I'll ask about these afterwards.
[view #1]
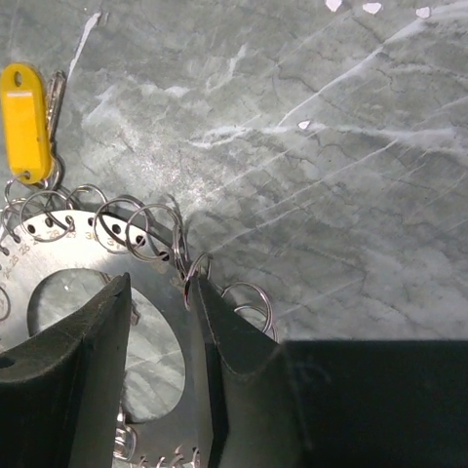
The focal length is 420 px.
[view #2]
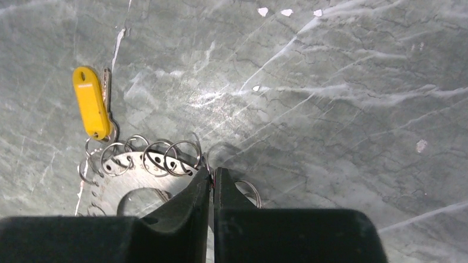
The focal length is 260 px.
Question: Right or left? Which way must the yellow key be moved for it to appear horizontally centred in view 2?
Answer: right

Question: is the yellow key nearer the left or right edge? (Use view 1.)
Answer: left

